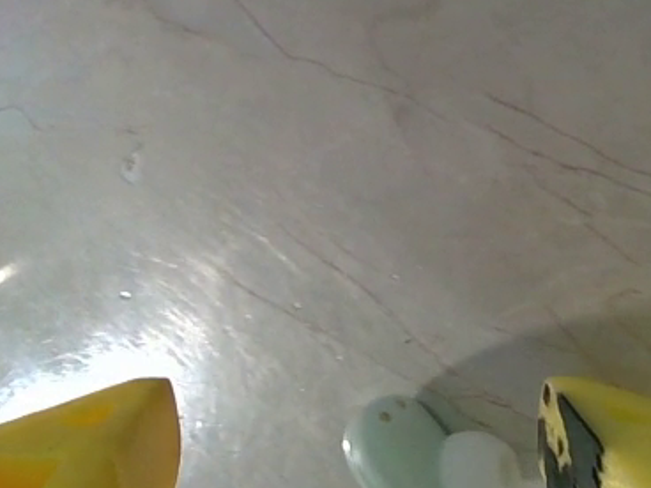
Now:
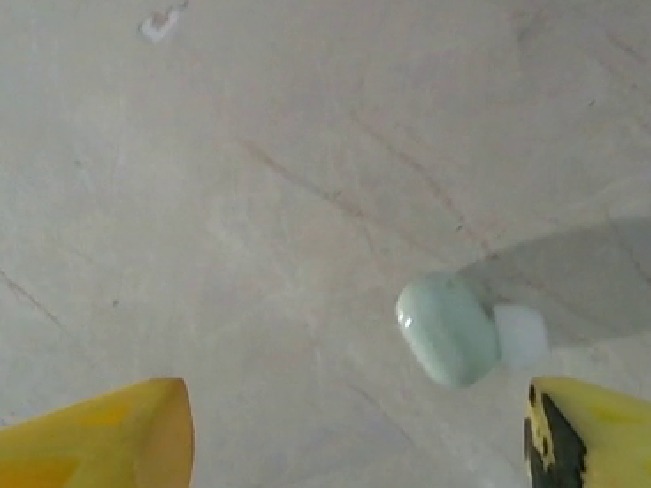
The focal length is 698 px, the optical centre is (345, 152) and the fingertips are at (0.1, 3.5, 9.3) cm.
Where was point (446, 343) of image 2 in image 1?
[422, 473]
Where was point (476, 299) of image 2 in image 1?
[443, 422]
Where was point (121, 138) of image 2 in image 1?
[137, 273]
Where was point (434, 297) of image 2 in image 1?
[406, 421]
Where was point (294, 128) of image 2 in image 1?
[244, 248]
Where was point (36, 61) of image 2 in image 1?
[73, 213]
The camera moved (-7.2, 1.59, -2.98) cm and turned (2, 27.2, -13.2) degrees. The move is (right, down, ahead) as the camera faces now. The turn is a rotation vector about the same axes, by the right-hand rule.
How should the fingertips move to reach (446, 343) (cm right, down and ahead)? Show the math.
In image 1: (422, 473)
Lens distortion: small
Corrected for the turn = (422, 473) rotated by (-2, -27.2, 13.2) degrees = (-11, 504)
Parallax in x = -11 - 446 = -457 px
Pixels from centre = -11 - 345 = -356 px
Depth = (focal length · move right - pixels from centre · move ahead) / parallax = (698 · (-7.2) - (-356) · (-2.98)) / (-457) = (-5025.6 - 1060.88) / (-457) = -6086.48 / (-457) = 13.3 cm
Right of the camera = (x - centre x) · depth / focal length = (446 - 345) · 13.3 / 698 = 1.9 cm
Down from the camera = (y - centre y) · depth / focal length = (343 - 152) · 13.3 / 698 = 3.6 cm
Offset = (right, down, depth) - fingertips = (1.9, 3.6, 13.3) - (0.1, 3.5, 9.3) = (1.8, 0.1, 4.0) cm
Between the fingers? no
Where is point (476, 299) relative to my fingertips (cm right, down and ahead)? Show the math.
In image 1: (443, 422)
Lens distortion: small
Corrected for the turn = (443, 422) rotated by (-2, -27.2, 13.2) degrees = (28, 447)
Parallax in x = 28 - 476 = -448 px
Pixels from centre = 28 - 345 = -317 px
Depth = (focal length · move right - pixels from centre · move ahead) / parallax = (698 · (-7.2) - (-317) · (-2.98)) / (-448) = (-5025.6 - 944.66) / (-448) = -5970.26 / (-448) = 13.3 cm
Right of the camera = (x - centre x) · depth / focal length = (476 - 345) · 13.3 / 698 = 2.5 cm
Down from the camera = (y - centre y) · depth / focal length = (299 - 152) · 13.3 / 698 = 2.8 cm
Offset = (right, down, depth) - fingertips = (2.5, 2.8, 13.3) - (0.1, 3.5, 9.3) = (2.4, -0.7, 4.0) cm
Between the fingers? no
